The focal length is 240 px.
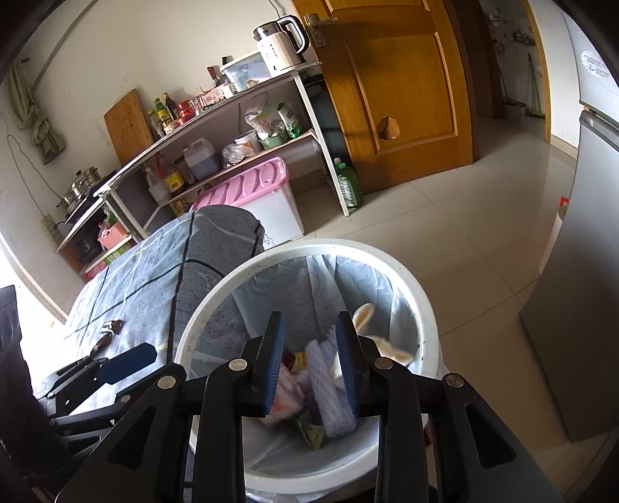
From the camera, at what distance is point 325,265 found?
0.850 ft

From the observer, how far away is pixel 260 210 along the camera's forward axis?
3.180 feet

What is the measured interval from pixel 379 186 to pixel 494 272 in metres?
0.74

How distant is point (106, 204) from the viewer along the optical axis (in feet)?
2.91

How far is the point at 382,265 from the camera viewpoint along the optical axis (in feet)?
0.67

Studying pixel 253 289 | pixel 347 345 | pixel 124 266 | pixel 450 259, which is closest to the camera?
pixel 347 345

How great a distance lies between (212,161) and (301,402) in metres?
1.23

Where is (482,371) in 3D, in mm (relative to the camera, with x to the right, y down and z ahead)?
(468, 298, 460)

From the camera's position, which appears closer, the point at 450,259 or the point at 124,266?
the point at 124,266

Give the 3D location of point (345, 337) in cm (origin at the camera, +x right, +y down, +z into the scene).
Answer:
(1.5, 3.2, 9.4)

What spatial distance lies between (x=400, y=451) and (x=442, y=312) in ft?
2.36

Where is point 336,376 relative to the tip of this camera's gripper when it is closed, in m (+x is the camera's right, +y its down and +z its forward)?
(0.026, 0.075, 0.079)

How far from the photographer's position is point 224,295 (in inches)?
10.17

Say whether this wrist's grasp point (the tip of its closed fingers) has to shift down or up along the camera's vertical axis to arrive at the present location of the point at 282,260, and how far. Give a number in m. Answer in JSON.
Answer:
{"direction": "up", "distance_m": 0.037}

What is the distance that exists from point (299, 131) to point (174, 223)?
0.89 meters

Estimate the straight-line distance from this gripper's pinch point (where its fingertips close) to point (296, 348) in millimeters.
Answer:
198

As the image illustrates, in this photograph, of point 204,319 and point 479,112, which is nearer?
point 204,319

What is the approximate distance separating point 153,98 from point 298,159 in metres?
0.98

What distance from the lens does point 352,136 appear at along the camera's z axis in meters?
1.00

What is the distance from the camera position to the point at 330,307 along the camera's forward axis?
0.29 metres

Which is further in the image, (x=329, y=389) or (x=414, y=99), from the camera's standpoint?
(x=414, y=99)

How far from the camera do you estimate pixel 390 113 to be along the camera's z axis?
92.6 centimetres

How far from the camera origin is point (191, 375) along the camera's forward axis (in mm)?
198

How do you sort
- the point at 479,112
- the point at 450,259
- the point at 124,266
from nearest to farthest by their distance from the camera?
the point at 124,266
the point at 450,259
the point at 479,112

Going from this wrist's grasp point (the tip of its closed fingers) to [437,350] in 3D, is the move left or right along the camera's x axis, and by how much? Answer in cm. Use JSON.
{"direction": "right", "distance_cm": 8.3}

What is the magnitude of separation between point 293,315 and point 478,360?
0.56 metres

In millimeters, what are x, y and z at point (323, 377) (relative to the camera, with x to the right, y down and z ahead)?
(15, 113, 210)
